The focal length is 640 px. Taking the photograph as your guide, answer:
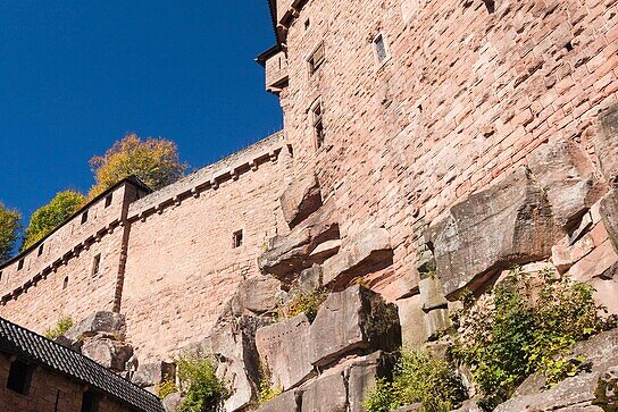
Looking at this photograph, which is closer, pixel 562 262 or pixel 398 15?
pixel 562 262

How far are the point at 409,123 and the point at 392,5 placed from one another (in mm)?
3485

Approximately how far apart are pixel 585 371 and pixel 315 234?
8.57 metres

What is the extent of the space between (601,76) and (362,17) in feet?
25.0

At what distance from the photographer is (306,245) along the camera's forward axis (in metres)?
14.9

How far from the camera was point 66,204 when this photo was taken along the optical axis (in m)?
40.1

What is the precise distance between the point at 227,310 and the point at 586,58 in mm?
10833

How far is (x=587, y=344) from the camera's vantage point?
7348 mm

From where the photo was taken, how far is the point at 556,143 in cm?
1017

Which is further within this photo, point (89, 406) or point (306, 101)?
point (306, 101)

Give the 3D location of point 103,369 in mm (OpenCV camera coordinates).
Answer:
(-5389, 4287, 16323)

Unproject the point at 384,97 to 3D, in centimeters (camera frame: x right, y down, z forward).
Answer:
(167, -248, 1472)

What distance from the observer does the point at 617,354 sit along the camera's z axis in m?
6.63

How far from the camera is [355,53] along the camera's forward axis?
16399 millimetres

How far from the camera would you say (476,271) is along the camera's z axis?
9940 millimetres

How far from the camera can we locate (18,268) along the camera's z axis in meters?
31.0

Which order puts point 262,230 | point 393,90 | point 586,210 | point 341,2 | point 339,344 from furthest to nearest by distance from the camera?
point 262,230
point 341,2
point 393,90
point 339,344
point 586,210

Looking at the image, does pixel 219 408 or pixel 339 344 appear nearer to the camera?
pixel 339 344

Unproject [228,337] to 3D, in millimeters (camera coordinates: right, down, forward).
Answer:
(-1869, 3030, 14626)

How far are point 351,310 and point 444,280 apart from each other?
1730 millimetres

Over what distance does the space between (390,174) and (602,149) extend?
5012mm

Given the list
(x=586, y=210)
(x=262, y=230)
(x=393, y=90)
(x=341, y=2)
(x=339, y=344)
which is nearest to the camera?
(x=586, y=210)

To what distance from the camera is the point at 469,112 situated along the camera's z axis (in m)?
12.2
